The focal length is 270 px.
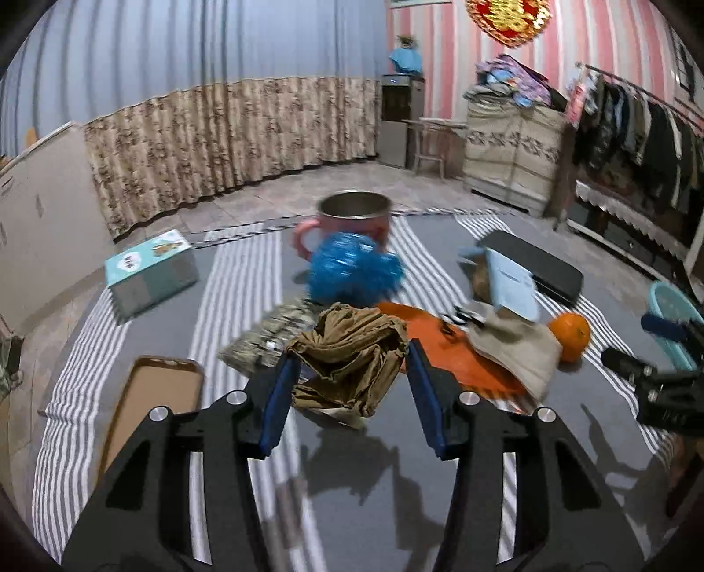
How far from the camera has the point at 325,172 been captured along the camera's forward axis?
8.147ft

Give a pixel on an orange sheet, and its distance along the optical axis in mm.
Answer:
[445, 348], 204 mm

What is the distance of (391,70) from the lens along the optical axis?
7.473ft

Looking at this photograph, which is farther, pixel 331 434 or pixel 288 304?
pixel 288 304

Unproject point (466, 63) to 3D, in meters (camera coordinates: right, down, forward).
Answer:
(1.103, -2.080, 1.817)

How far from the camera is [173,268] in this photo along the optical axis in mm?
254

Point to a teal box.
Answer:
[150,273]

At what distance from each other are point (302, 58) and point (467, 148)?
1.68m

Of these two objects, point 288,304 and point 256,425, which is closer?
point 256,425

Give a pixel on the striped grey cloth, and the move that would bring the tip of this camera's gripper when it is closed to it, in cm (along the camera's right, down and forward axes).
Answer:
(247, 282), offset (-11.3, -3.2, 14.9)

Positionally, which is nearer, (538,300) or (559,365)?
(559,365)

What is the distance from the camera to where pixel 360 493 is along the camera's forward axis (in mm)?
120

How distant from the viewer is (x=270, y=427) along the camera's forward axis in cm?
6.6

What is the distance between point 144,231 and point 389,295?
2.08 m

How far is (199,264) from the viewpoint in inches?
12.25

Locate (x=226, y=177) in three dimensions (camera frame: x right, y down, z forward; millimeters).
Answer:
(-1049, -855, 1991)

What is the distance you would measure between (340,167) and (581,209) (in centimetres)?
228.7

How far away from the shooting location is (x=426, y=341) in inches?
8.31

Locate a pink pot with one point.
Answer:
(352, 216)

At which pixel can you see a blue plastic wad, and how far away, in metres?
(352, 271), 0.211 metres

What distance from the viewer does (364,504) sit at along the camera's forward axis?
0.373 ft

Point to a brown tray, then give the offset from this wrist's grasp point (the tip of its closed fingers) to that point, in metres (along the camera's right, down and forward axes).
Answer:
(154, 396), offset (-0.150, 0.054, 0.022)

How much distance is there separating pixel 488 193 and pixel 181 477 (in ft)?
7.73
